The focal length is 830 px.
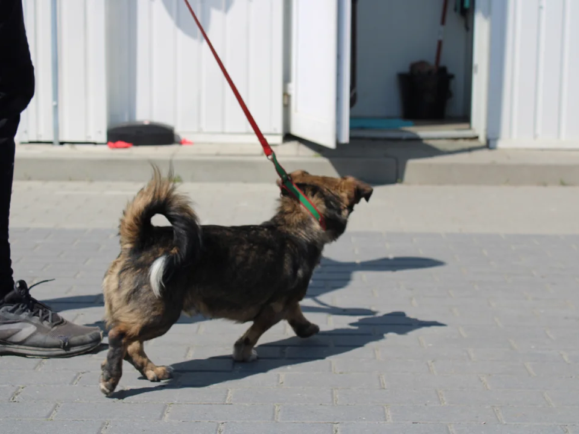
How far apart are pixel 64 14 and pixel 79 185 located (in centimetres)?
191

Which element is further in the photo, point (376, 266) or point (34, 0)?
point (34, 0)

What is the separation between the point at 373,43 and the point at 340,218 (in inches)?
339

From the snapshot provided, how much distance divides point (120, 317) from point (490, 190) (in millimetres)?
5778

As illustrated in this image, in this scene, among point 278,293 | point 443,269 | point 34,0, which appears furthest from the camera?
point 34,0

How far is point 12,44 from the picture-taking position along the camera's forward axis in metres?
3.95

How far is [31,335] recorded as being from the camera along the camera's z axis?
4128 millimetres

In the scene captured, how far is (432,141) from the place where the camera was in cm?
1001

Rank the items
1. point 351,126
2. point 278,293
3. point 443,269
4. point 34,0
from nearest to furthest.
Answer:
point 278,293
point 443,269
point 34,0
point 351,126

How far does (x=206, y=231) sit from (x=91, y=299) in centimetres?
154

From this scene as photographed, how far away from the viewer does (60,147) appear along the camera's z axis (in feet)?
30.5

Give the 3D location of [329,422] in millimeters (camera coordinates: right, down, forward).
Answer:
(163, 852, 3440)

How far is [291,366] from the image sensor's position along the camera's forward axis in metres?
4.15

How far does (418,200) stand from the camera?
8.27 metres

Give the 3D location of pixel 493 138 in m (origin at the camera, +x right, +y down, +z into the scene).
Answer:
(2.35, -0.90, 9.56)

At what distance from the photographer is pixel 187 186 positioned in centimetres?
869

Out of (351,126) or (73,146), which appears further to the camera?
(351,126)

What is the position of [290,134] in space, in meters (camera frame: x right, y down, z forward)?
(0.01, -0.98, 9.86)

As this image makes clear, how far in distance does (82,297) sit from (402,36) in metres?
8.53

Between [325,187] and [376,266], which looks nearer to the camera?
[325,187]

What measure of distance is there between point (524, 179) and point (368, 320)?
14.9 ft

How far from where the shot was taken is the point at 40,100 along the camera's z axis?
9.29 meters

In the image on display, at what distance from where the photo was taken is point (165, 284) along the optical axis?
364cm
